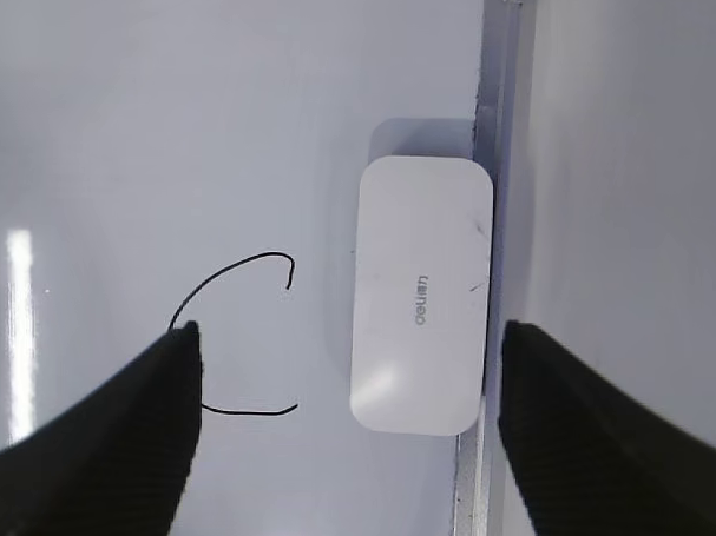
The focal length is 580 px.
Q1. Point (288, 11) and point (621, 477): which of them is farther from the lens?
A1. point (288, 11)

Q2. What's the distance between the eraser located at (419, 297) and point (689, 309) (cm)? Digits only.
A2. 14.5

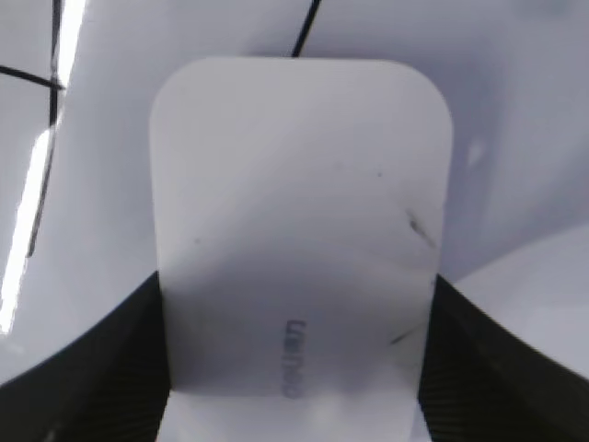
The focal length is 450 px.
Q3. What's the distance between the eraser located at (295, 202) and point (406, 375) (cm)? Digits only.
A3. 4.9

